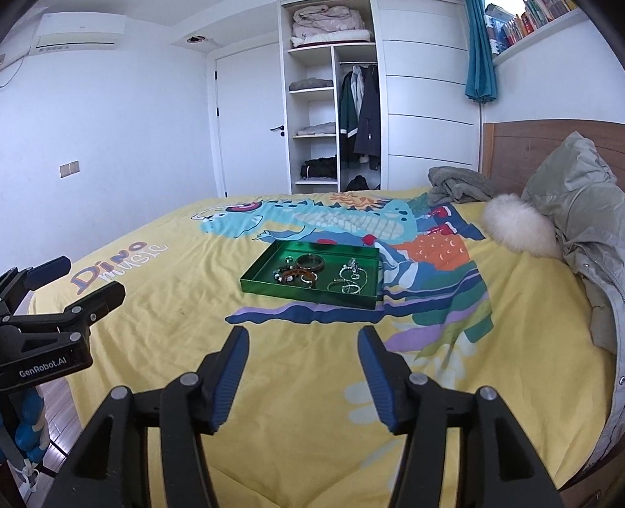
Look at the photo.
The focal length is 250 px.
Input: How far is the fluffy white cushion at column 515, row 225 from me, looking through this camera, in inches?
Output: 17.5
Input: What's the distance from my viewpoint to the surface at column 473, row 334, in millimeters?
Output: 336
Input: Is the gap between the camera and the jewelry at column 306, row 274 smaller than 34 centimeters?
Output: No.
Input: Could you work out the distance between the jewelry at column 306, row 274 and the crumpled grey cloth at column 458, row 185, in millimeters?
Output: 727
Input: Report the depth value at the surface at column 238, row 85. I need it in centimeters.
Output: 216.8
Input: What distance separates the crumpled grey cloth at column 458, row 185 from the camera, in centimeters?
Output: 85.3
